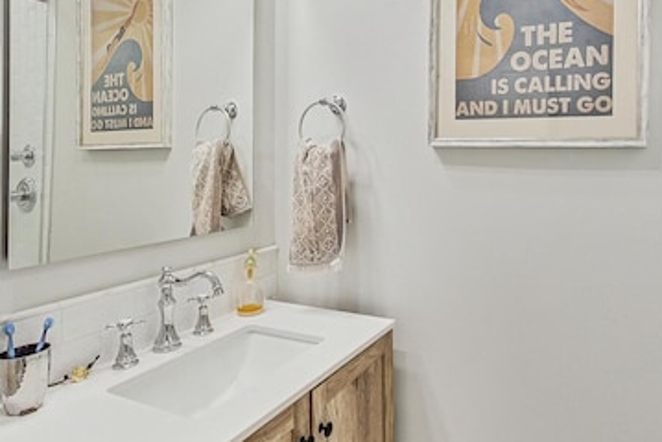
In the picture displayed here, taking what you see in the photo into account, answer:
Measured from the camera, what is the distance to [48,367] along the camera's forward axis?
1.15 meters

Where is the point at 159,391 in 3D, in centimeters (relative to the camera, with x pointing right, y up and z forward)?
(-38, -39, 132)

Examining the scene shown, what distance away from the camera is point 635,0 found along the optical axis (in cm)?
100

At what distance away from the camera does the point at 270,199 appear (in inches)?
69.1

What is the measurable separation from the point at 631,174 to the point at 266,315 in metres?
1.12

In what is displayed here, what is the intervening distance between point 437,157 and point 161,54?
0.79 meters

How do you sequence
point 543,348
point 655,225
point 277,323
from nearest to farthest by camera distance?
point 655,225 → point 543,348 → point 277,323

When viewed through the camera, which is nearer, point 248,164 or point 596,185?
point 596,185

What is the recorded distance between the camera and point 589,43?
42.2 inches

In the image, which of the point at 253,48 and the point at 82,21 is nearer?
the point at 82,21

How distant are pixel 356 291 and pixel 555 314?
61 centimetres

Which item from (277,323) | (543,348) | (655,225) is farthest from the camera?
(277,323)

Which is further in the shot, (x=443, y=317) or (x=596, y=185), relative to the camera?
(x=443, y=317)

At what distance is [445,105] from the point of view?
1.33m

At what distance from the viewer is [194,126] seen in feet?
4.85

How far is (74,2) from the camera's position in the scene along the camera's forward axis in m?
1.17

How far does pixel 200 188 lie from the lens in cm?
152

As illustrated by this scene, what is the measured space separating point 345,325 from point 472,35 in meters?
0.89

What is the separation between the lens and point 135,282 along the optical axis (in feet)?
4.53

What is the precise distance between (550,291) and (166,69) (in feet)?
3.85

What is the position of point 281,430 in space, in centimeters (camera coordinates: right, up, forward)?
(-9, -41, 109)

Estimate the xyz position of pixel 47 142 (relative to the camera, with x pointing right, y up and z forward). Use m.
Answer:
(-0.59, 0.18, 1.17)

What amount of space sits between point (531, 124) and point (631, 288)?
1.55 feet
